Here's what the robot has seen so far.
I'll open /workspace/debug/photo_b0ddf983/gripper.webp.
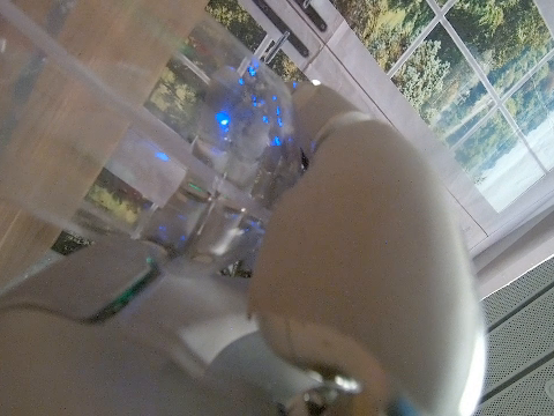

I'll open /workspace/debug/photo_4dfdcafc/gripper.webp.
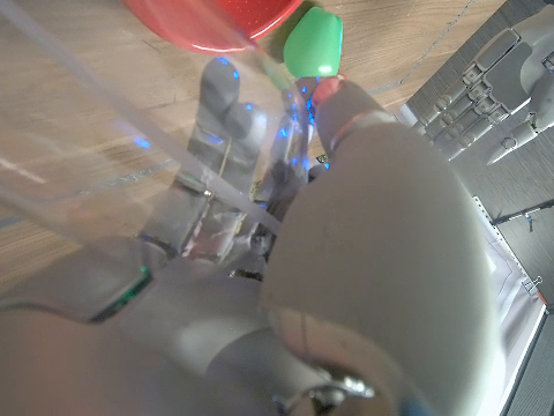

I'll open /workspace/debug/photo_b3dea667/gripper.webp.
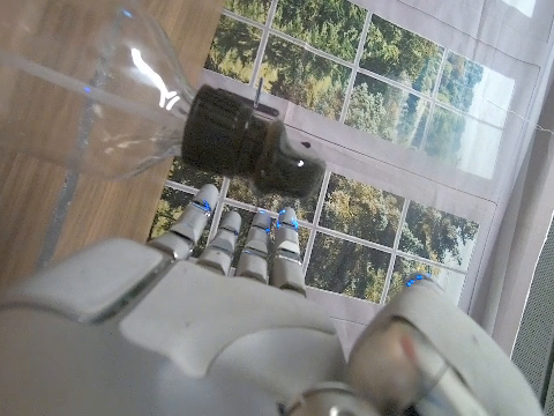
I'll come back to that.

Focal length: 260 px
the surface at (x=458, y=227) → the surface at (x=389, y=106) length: 0.307 meters
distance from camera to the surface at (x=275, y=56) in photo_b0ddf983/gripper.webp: 0.456 meters
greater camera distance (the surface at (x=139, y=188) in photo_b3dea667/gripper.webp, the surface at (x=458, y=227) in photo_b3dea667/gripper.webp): the surface at (x=458, y=227) in photo_b3dea667/gripper.webp
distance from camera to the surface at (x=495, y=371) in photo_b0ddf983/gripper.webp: 1.015 meters
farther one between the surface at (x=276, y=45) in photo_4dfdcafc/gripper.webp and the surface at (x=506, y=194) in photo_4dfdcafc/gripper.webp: the surface at (x=506, y=194) in photo_4dfdcafc/gripper.webp
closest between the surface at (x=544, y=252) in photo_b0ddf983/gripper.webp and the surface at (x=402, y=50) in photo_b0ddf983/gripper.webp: the surface at (x=402, y=50) in photo_b0ddf983/gripper.webp
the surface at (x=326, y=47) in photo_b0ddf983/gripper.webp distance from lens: 0.450 meters
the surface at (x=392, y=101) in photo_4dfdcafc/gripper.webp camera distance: 0.822 meters
